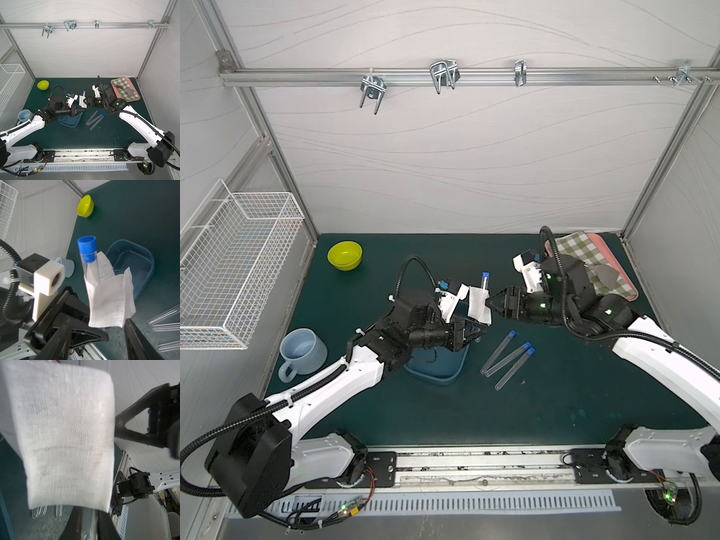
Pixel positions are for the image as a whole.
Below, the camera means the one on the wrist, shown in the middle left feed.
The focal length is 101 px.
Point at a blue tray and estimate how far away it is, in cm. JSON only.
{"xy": [147, 267], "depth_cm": 32.6}
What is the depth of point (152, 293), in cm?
30.3
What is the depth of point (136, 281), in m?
0.338
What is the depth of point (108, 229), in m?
0.479
